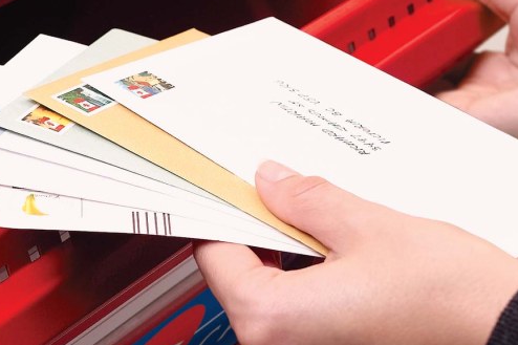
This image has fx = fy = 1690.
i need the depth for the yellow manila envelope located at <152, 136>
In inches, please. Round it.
Around 34 inches.
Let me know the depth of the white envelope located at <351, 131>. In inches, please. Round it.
Around 34 inches.
